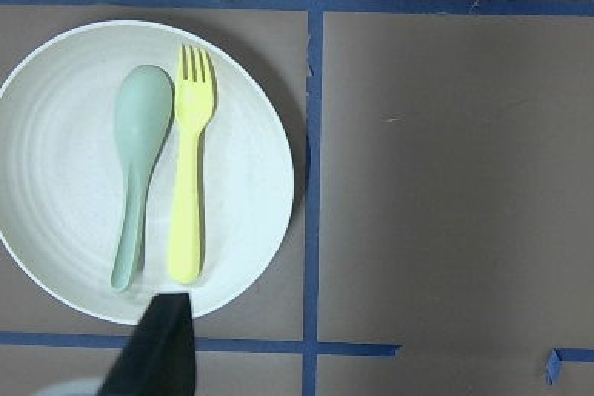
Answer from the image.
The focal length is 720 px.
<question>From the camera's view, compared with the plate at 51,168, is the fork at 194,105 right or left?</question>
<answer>Right.</answer>
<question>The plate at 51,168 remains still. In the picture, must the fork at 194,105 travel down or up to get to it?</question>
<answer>Down.</answer>
